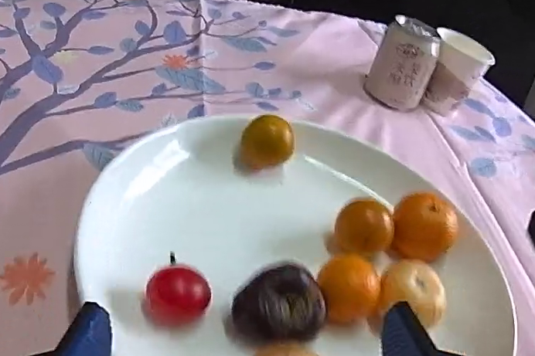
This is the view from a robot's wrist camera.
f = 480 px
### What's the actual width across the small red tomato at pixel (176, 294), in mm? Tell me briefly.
Close to 30 mm.

